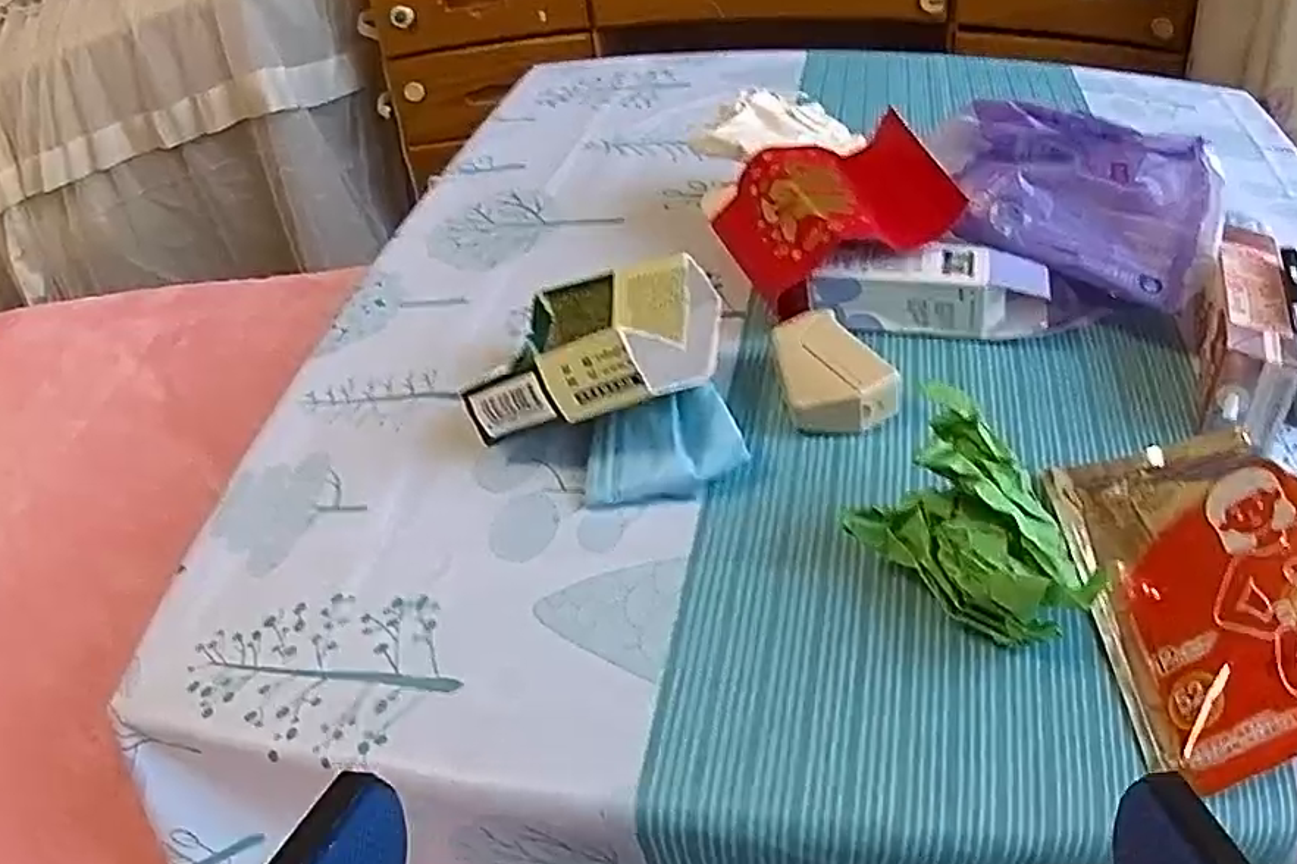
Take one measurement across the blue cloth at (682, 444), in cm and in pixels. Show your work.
Real span ≈ 6.7 cm
Edge pixels: (586, 476), (738, 426)
Apparent span = √((738 − 586)² + (476 − 426)²) = 160 px
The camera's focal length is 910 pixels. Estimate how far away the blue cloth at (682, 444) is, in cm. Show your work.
Depth = focal length × real span / apparent span = 910 × 6.7 / 160 = 38.1 cm
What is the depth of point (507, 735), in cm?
30.2
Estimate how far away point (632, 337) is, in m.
0.33
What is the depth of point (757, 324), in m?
0.44
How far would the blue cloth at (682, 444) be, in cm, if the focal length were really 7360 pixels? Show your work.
Depth = focal length × real span / apparent span = 7360 × 6.7 / 160 = 308.2 cm
